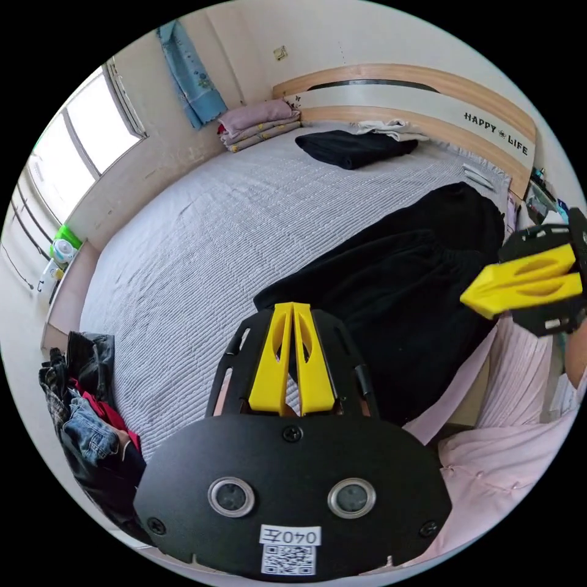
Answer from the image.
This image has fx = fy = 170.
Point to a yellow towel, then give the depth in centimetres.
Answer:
This photo doesn't show any yellow towel.
